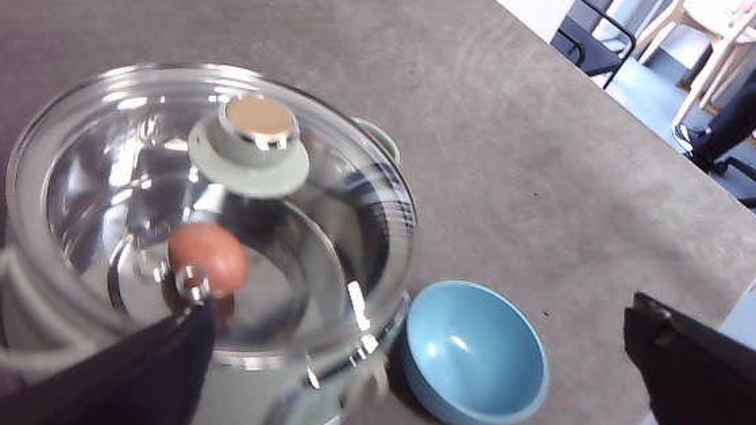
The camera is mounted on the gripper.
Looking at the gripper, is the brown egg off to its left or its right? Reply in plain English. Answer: Easy: left.
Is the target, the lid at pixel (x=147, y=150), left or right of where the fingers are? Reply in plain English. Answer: My answer: left.
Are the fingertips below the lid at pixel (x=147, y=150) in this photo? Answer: Yes.
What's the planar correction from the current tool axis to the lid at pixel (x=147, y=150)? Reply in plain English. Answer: The gripper should go 18.8 cm left and 4.9 cm down.
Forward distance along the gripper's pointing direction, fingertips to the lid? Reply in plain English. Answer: 29.0 cm from the fingertips.
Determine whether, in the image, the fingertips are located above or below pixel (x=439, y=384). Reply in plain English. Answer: The fingertips appear above pixel (x=439, y=384) in the image.
